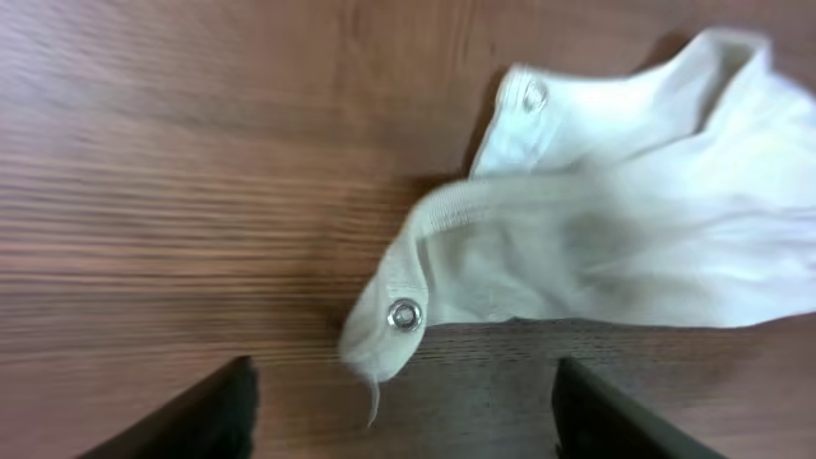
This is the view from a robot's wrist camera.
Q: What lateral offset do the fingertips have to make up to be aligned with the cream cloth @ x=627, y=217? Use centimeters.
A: 9.0 centimeters right
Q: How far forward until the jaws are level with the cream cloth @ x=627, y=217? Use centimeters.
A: Approx. 8.4 centimeters
